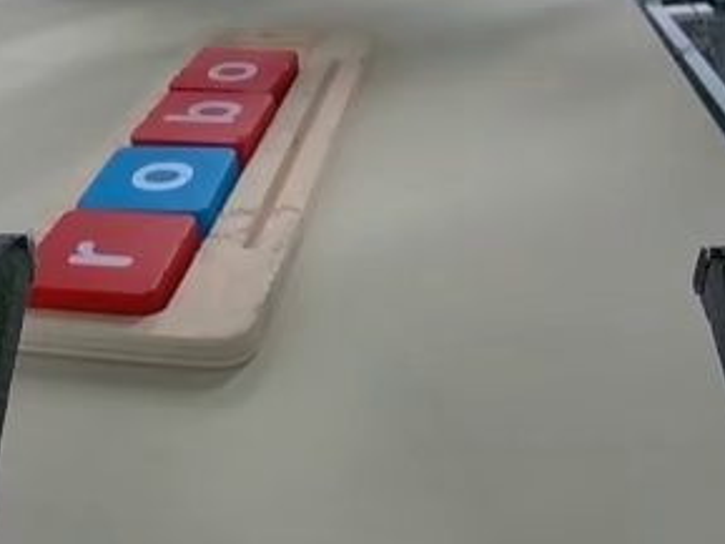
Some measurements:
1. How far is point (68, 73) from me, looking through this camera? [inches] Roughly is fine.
Roughly 12 inches.
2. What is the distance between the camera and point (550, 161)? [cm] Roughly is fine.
24 centimetres.
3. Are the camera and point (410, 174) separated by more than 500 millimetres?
nope
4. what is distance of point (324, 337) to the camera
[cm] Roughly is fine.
Estimated at 19 centimetres.
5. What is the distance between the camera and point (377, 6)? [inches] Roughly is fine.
Looks like 13 inches.
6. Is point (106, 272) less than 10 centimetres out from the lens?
nope
